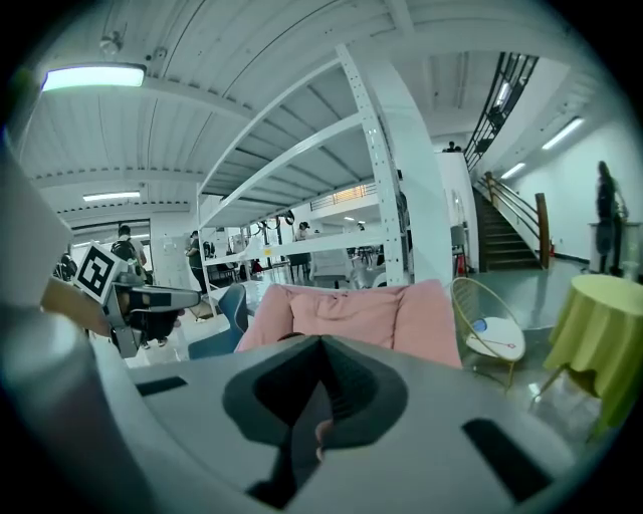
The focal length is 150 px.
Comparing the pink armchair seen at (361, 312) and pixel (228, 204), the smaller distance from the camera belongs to the pink armchair seen at (361, 312).
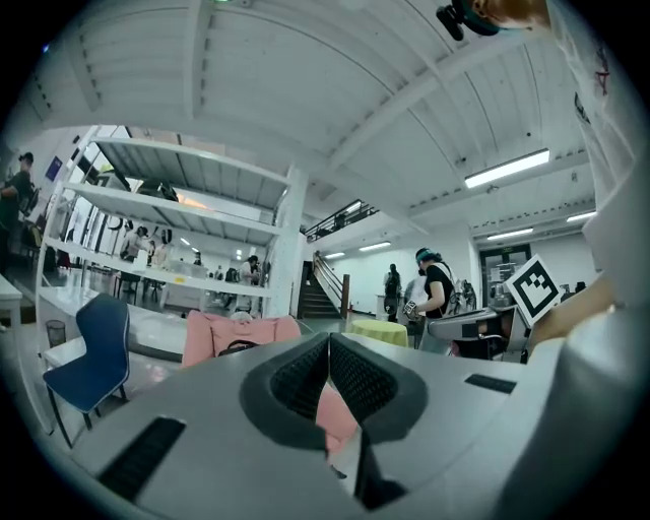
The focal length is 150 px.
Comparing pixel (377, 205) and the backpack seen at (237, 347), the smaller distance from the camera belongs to the backpack seen at (237, 347).
